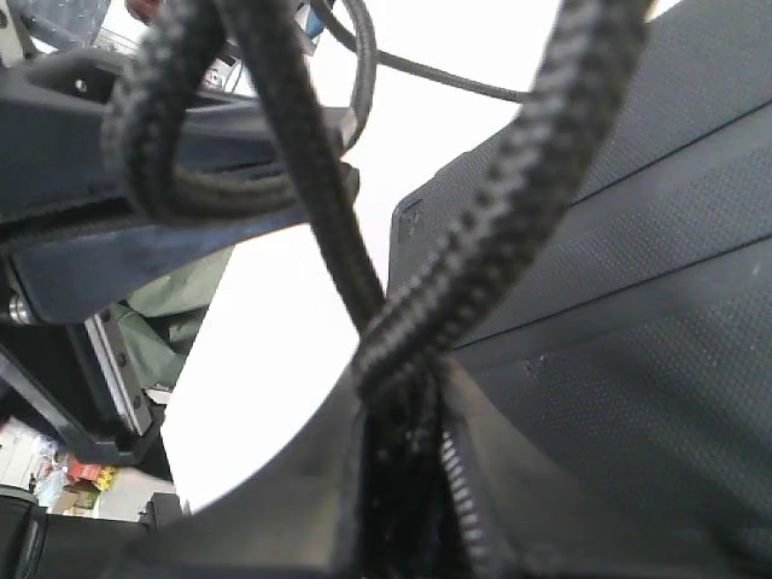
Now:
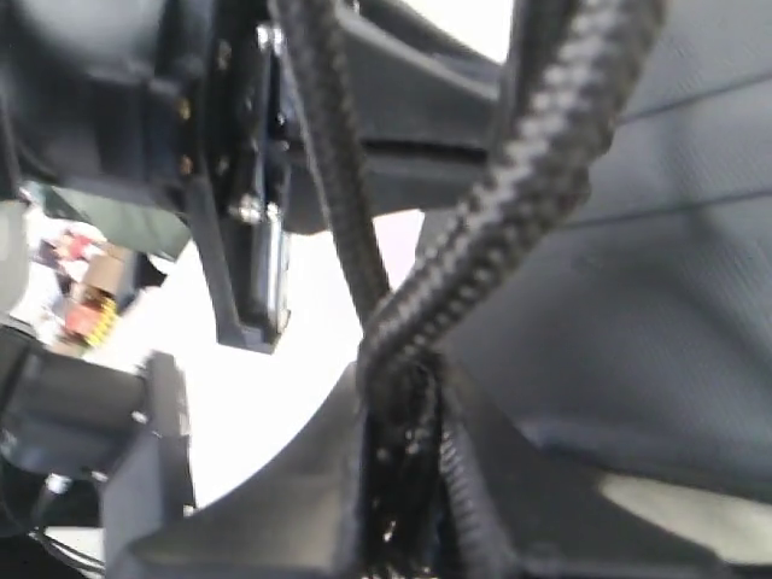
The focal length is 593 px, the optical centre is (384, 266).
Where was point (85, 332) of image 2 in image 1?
[91, 477]
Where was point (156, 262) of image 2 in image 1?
[152, 394]
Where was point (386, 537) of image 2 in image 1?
moved
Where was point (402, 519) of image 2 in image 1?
moved
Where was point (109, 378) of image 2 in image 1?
[110, 528]
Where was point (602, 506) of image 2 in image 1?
on the gripper
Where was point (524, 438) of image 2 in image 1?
on the gripper
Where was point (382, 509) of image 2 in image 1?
moved
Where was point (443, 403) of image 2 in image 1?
on the gripper
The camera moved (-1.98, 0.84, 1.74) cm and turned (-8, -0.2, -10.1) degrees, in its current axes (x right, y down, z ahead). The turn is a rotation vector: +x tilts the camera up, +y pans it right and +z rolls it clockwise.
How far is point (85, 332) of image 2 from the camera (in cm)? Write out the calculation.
Same point in image 1: (91, 477)
Lens distortion: small
Corrected for the turn = (91, 477) rotated by (8, 0.2, 10.1) degrees = (79, 336)
Parallax in x = 79 - 85 = -6 px, too small to triangulate
Depth ≈ 159.6 cm
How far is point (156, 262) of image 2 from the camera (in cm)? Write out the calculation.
Same point in image 1: (152, 394)
Lens distortion: small
Corrected for the turn = (152, 394) rotated by (8, 0.2, 10.1) degrees = (147, 268)
Parallax in x = 147 - 156 = -9 px, too small to triangulate
Depth ≈ 86.1 cm
